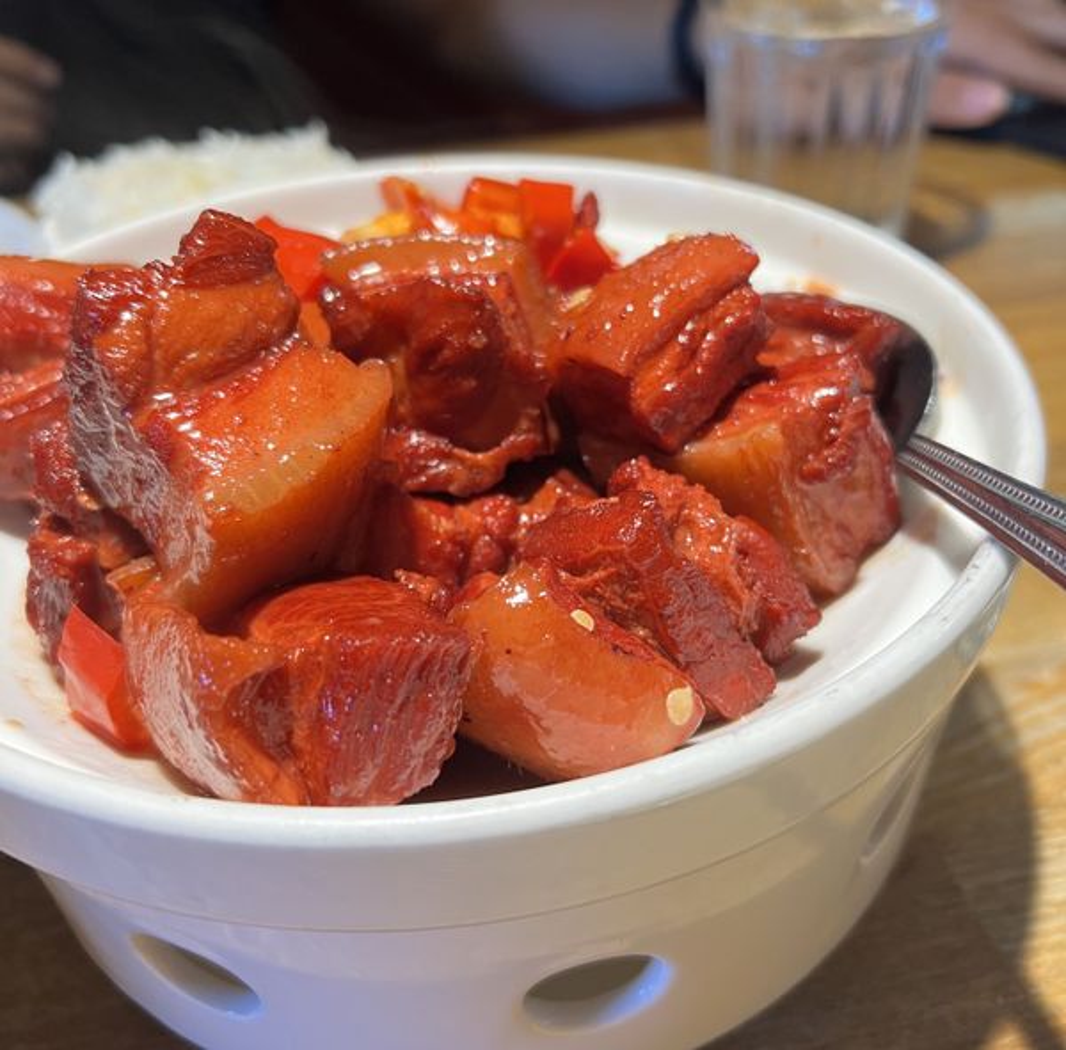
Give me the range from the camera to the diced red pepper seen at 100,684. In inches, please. 10.8
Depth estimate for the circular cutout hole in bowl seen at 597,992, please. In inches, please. 10.9
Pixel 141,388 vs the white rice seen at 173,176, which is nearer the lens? pixel 141,388
